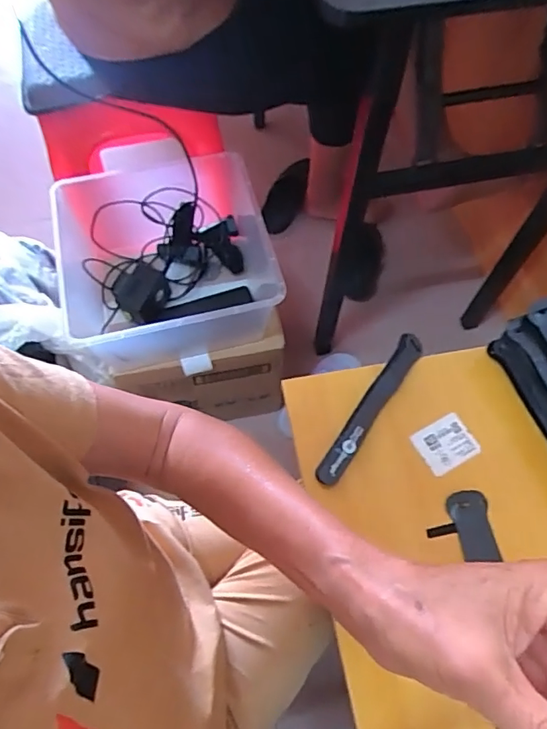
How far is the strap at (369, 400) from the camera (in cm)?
52.5
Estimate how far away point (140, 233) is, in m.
0.73
